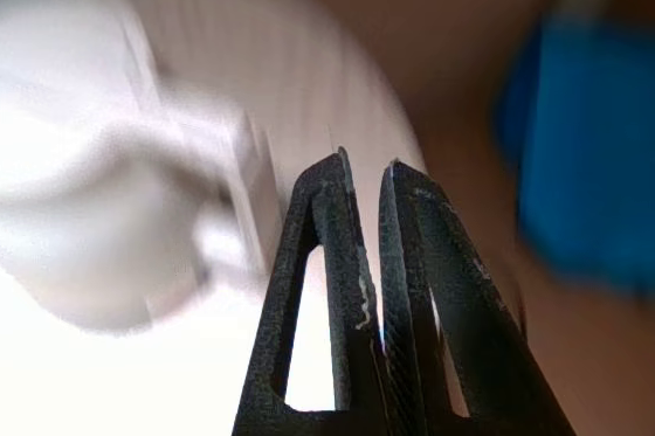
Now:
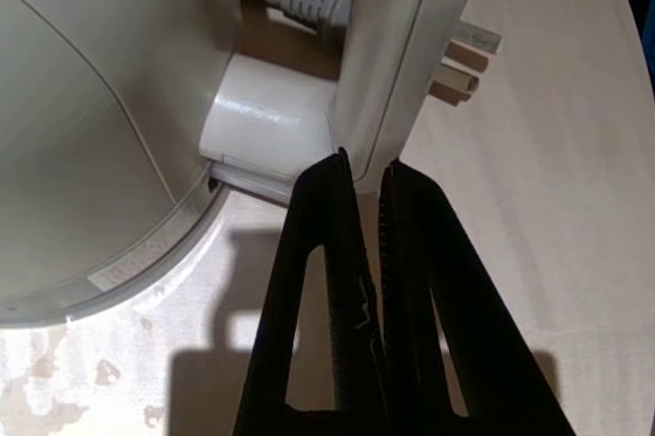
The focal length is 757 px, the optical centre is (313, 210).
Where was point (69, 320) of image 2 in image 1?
[131, 339]
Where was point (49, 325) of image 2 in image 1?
[121, 341]
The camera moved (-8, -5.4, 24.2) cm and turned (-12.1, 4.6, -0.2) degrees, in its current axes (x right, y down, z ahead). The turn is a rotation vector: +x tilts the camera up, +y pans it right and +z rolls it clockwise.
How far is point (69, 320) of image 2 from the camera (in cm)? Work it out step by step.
In image 1: (131, 339)
Lens distortion: small
Without the rotation = (131, 339) rotated by (12.1, -4.6, 0.2) degrees = (68, 178)
Parallax in y = 178 - 320 = -142 px
Pixels from centre = 178 - 210 = -32 px
Depth = (focal length · move down - pixels from centre · move ahead) / parallax = (757 · (-5.4) - (-32) · 24.2) / (-142) = (-4087.8 - (-774.4)) / (-142) = -3313.4 / (-142) = 23.3 cm
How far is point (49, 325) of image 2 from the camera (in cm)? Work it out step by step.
In image 1: (121, 341)
Lens distortion: small
Without the rotation = (121, 341) rotated by (12.1, -4.6, 0.2) degrees = (58, 180)
Parallax in y = 180 - 325 = -145 px
Pixels from centre = 180 - 210 = -30 px
Depth = (focal length · move down - pixels from centre · move ahead) / parallax = (757 · (-5.4) - (-30) · 24.2) / (-145) = (-4087.8 - (-726)) / (-145) = -3361.8 / (-145) = 23.2 cm
